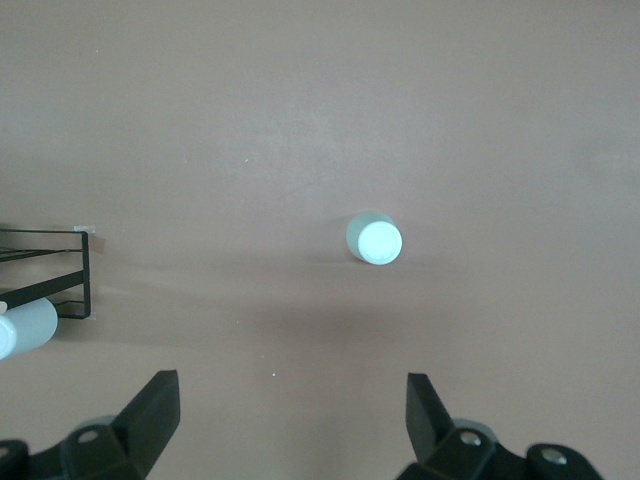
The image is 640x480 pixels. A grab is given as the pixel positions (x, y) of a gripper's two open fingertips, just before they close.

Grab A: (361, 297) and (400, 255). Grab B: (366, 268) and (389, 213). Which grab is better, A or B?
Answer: B

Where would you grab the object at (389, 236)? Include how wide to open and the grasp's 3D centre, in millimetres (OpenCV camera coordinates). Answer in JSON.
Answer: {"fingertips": [[355, 261], [392, 216]], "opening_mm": 78, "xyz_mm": [69, -4, 520]}

